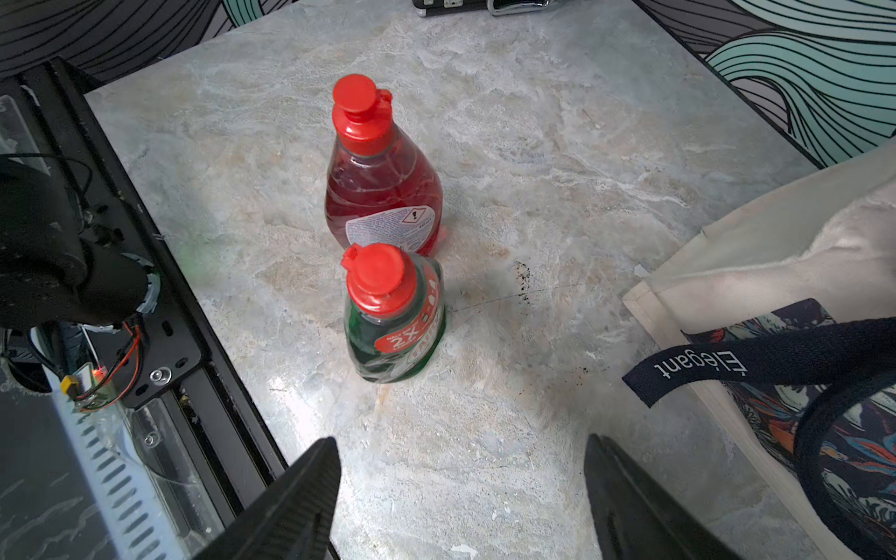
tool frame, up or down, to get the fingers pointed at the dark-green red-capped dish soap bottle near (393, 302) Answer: Up.
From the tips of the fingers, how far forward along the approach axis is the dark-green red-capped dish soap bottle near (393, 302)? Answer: About 51 mm.
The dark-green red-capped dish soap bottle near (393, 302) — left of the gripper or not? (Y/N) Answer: Y.
